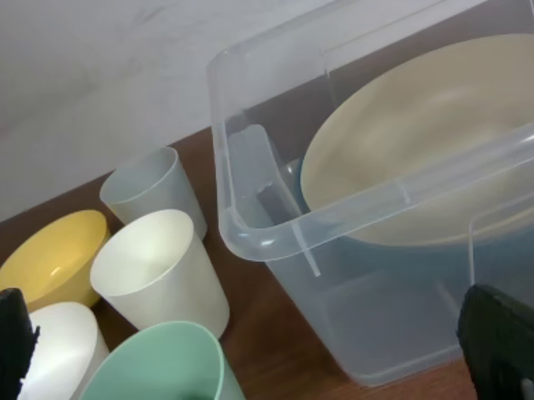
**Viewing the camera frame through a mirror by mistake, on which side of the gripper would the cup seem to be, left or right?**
Right.

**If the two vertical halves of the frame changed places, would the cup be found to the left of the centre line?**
No.

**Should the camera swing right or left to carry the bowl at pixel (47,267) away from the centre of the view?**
Right.

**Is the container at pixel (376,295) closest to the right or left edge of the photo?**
Right.

